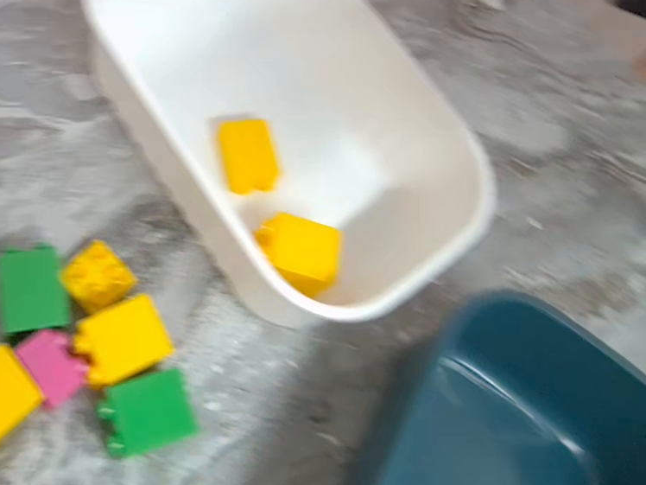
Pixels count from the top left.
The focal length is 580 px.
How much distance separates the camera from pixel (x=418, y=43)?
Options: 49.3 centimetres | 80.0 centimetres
49.3 centimetres
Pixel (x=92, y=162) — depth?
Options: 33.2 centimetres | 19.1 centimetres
33.2 centimetres
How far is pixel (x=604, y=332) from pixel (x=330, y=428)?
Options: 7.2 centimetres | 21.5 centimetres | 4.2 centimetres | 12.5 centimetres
21.5 centimetres
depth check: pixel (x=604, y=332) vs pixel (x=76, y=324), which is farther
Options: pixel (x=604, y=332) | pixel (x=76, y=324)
pixel (x=604, y=332)
